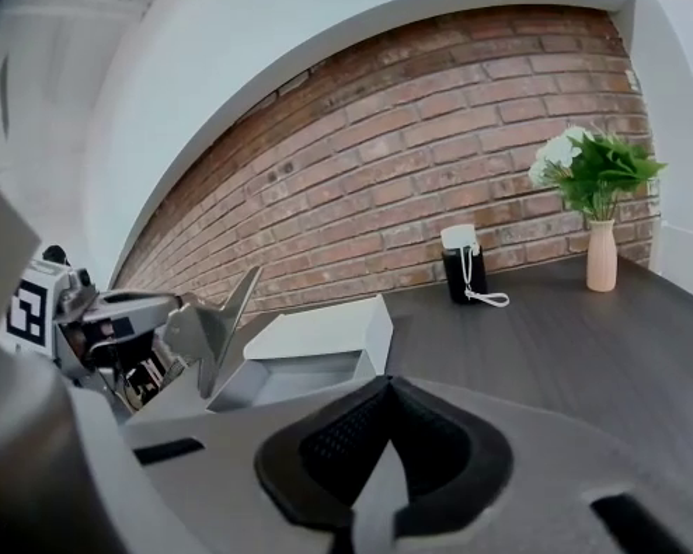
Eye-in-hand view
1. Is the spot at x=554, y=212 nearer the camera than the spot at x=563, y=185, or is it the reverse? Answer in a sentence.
Of the spot at x=554, y=212 and the spot at x=563, y=185, the shallower in depth is the spot at x=563, y=185.
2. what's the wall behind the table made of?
red brick
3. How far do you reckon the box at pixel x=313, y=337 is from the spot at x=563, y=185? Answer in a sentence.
Going straight from the box at pixel x=313, y=337 to the spot at x=563, y=185 covers 48.3cm.
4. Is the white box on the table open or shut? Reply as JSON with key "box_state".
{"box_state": "open"}
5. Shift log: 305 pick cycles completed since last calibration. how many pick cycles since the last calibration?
305 pick cycles
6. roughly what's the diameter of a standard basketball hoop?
about 46 cm (18 in)
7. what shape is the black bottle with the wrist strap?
roughly a cylinder
